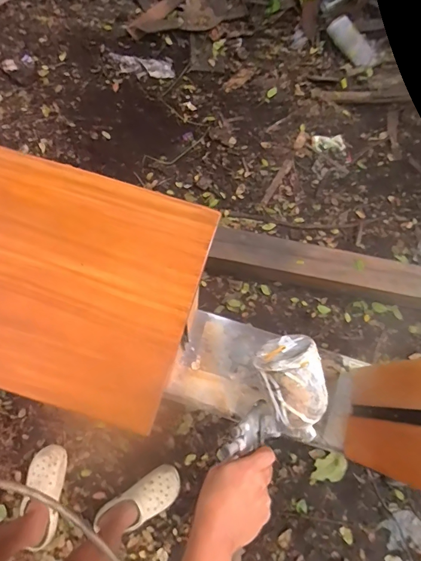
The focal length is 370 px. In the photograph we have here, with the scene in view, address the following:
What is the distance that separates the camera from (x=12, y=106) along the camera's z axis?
1.444 meters

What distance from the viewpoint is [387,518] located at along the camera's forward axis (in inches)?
43.76

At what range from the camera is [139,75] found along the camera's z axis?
1.472 m

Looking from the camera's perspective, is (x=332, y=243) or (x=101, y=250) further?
(x=332, y=243)

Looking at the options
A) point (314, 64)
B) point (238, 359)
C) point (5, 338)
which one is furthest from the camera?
point (314, 64)

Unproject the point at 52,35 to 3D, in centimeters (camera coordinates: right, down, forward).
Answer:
(-63.0, -97.9, 149.4)

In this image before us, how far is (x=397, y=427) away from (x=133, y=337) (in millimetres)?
568

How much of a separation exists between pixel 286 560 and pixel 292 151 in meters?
1.338

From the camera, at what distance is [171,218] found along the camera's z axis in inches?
21.99

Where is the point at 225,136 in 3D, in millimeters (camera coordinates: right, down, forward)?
(58, -551, 1431)

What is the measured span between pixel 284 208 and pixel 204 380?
31.09 inches

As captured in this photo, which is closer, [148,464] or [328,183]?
[148,464]

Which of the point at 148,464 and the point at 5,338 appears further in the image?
the point at 148,464

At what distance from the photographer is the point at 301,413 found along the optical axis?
1.493ft

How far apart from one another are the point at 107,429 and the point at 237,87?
4.425ft

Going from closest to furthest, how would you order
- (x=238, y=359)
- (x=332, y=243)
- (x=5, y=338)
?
1. (x=5, y=338)
2. (x=238, y=359)
3. (x=332, y=243)

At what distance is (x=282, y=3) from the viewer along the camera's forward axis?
1557mm

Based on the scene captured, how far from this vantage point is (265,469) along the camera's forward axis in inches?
18.51

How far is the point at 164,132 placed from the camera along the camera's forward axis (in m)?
1.457

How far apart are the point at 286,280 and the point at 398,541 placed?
2.739ft

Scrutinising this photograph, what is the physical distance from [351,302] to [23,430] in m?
1.129

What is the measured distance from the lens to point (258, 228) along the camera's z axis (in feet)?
4.426

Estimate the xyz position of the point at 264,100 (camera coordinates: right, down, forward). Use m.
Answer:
(0.212, -0.713, 1.478)
